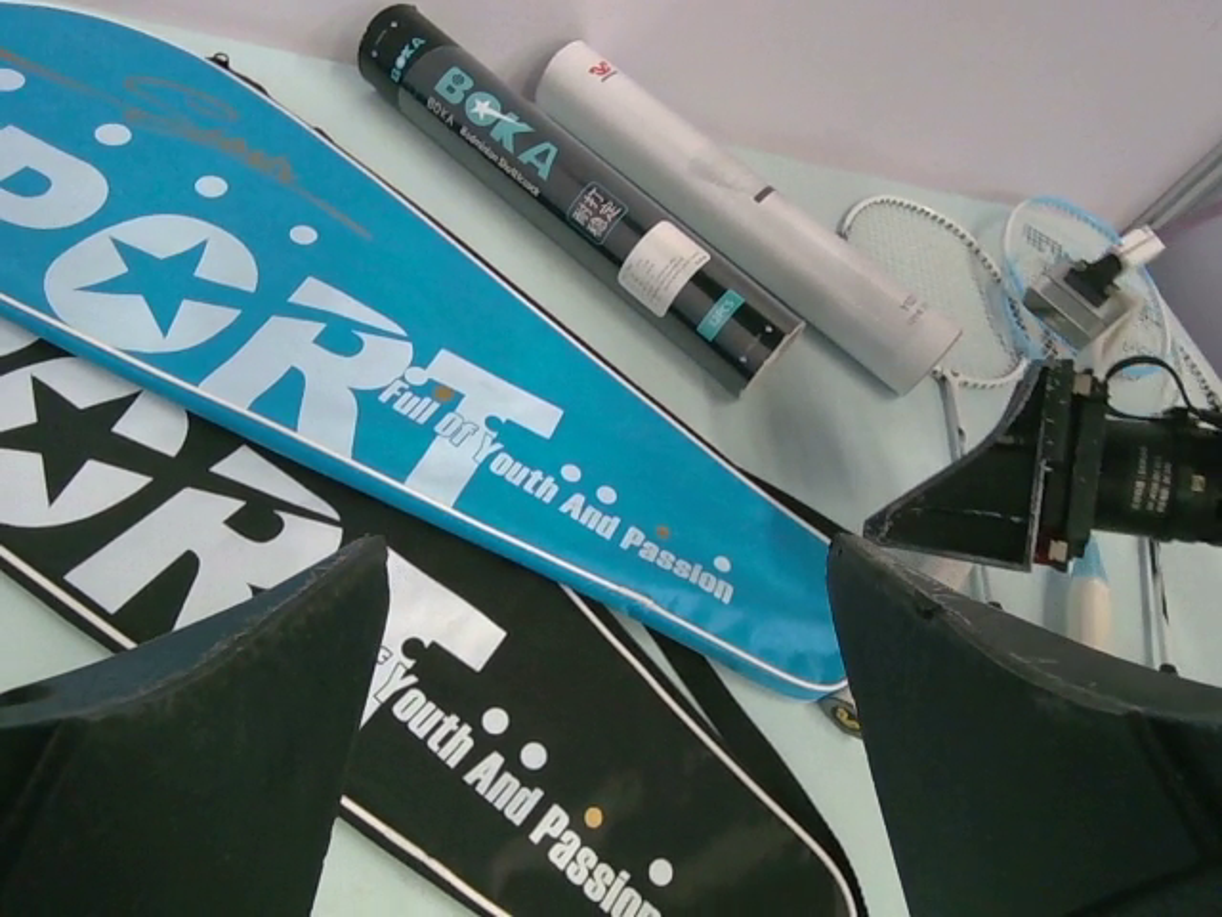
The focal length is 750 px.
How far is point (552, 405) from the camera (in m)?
0.453
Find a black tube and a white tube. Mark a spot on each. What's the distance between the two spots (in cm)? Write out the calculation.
Black tube: at (592, 211), depth ≈ 51.5 cm
White tube: at (799, 258), depth ≈ 56.5 cm
Difference across the image ≈ 15.6 cm
Depth difference = 56.5 - 51.5 = 5.0 cm
Straight-line distance = √(difference across the image² + depth difference²) = √(15.6² + 5.0²) = 16.4 cm
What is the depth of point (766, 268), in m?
0.575
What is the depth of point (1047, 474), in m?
0.354
